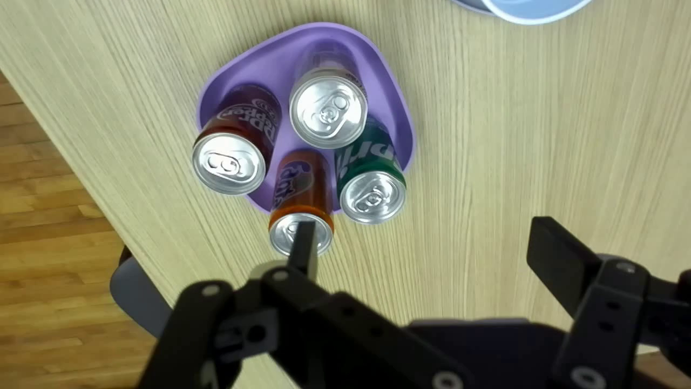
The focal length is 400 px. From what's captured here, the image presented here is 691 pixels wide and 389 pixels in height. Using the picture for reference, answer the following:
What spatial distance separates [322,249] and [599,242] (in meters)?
0.372

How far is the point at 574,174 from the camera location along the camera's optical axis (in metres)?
0.440

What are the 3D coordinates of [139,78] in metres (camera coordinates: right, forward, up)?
(-0.191, 0.361, 0.106)

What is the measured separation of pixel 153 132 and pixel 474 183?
341 mm

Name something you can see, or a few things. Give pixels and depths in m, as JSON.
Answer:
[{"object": "tray", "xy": [265, 64], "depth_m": 0.351}, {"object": "cans", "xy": [327, 111], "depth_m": 0.269}]

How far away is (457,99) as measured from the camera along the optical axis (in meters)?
0.385

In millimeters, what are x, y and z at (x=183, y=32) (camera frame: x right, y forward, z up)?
(-141, 341, 140)

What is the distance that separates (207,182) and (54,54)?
0.192 meters

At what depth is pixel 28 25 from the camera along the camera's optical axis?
1.087ft

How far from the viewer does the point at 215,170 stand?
11.69 inches

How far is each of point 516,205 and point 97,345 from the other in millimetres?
1868

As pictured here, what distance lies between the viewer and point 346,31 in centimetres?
33.9

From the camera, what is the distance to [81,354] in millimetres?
1717

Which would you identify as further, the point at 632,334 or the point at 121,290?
the point at 121,290

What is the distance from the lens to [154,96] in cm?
37.1

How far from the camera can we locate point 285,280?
0.113 metres

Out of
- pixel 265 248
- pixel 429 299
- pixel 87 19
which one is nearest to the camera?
pixel 87 19

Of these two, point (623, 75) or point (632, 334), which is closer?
point (632, 334)
